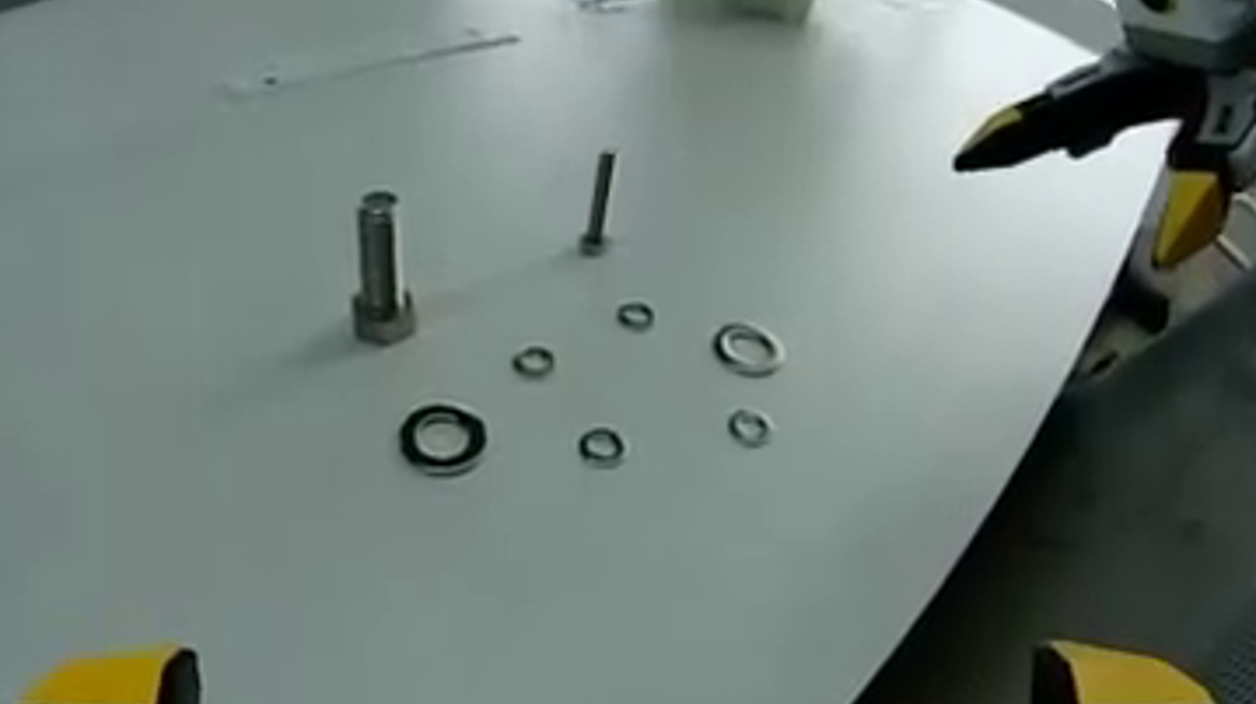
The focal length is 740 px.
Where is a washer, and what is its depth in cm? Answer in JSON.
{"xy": [439, 418], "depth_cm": 30.0}
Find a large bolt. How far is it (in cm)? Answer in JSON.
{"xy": [379, 306], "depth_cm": 32.1}
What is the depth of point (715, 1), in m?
0.96
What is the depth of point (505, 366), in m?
0.33
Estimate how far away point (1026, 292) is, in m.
0.45
